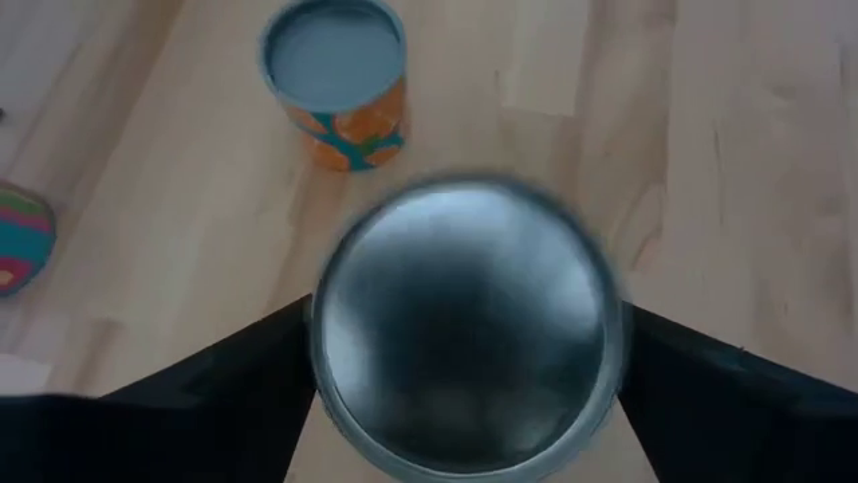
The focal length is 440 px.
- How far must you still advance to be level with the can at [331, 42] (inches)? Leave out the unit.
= 4.6
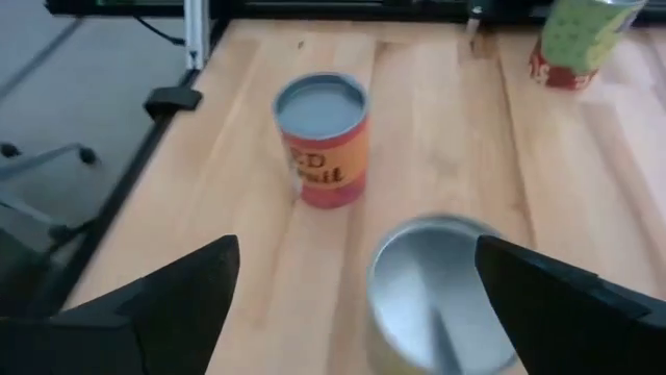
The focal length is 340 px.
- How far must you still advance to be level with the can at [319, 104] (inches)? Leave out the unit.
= 5.4
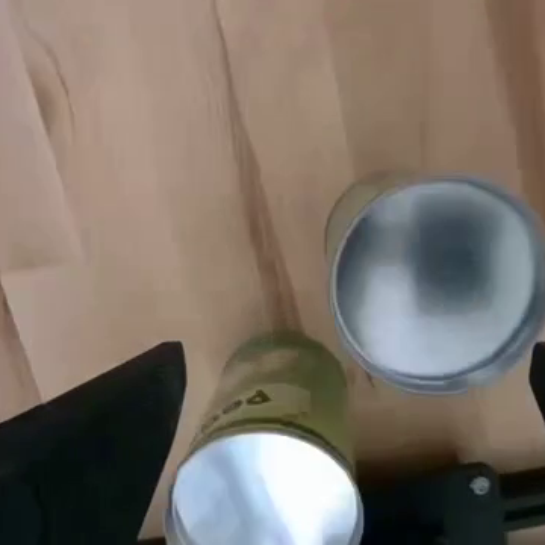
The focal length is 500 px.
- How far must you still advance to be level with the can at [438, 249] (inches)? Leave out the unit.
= 1.2
